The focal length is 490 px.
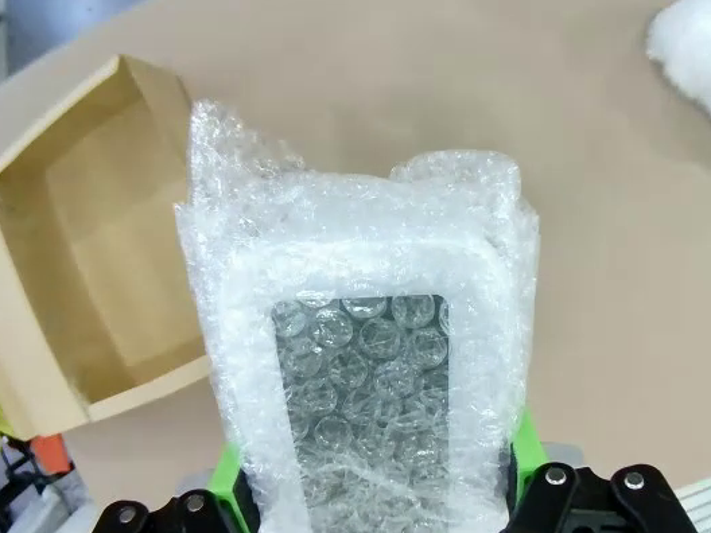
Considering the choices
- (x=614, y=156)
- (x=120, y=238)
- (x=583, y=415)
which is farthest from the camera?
(x=120, y=238)

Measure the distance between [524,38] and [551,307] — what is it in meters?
0.22

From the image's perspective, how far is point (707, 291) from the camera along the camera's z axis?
361 millimetres

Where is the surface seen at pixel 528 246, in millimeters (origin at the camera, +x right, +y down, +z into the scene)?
(42, -5, 115)

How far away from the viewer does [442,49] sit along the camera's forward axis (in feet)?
1.19

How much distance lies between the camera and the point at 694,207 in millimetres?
352

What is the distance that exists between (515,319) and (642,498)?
4.9 centimetres

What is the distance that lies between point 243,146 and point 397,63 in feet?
0.96

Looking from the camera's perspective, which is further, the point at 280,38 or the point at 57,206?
the point at 57,206

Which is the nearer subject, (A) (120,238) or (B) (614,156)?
(B) (614,156)

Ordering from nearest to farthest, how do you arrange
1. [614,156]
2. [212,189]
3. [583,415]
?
[212,189], [614,156], [583,415]

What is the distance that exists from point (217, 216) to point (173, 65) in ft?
1.19

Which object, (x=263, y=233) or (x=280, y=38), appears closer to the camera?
(x=263, y=233)

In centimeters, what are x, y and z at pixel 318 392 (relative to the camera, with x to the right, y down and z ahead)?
(-0.8, 2.8, 10.8)

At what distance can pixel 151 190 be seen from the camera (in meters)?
0.41

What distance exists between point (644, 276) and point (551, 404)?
0.456 ft

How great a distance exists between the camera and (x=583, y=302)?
381mm

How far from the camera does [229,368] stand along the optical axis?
4.24 inches

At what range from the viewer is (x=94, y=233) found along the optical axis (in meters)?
0.43

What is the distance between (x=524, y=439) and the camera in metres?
0.11

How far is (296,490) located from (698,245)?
0.40 metres

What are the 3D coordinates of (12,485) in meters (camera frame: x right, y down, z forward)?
(-1.332, 0.829, 1.424)

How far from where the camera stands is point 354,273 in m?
0.10
